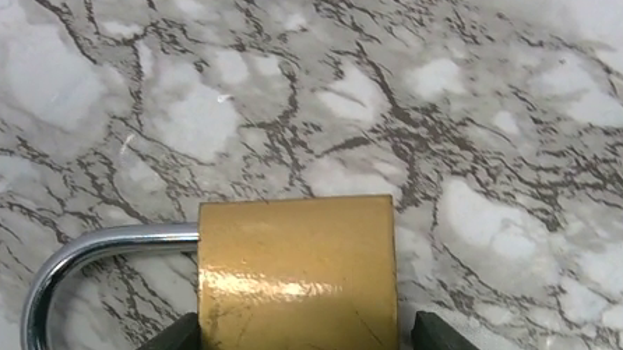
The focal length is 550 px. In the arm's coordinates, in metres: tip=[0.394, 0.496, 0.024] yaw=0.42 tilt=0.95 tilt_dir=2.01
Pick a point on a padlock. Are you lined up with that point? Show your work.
Padlock: at (298, 272)
Where the gripper would land if lowered straight down: (312, 327)
Error right in the image ≈ -0.002 m
Error up in the image ≈ 0.014 m
Image right, in the arm's axes = (cos(yaw), sin(yaw)) = (cos(0.42), sin(0.42)) = (0.913, 0.408)
Image up, in the arm's axes = (-sin(yaw), cos(yaw)) = (-0.408, 0.913)
Move = error right × image right + error up × image up = -0.002 × (0.913, 0.408) + 0.014 × (-0.408, 0.913) = (-0.008, 0.012) m
New position = tip + move = (0.394, 0.496) + (-0.008, 0.012) = (0.386, 0.508) m
Distance to move = √((-0.008)² + 0.012²) = 0.014 m
Lined up (within 0.02 m)? 0.014 < 0.02, so yes
